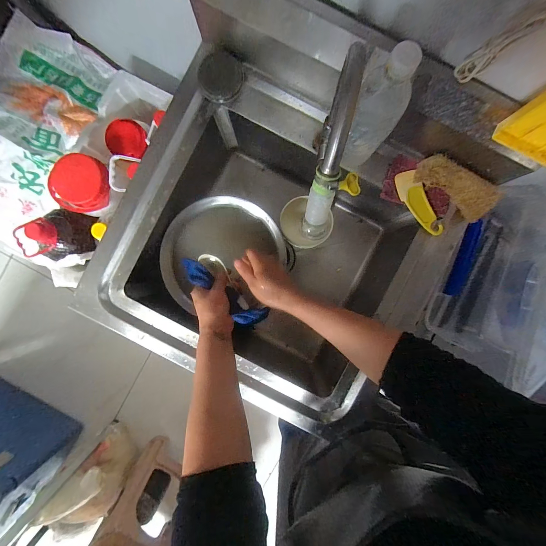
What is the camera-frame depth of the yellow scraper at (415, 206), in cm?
49.3
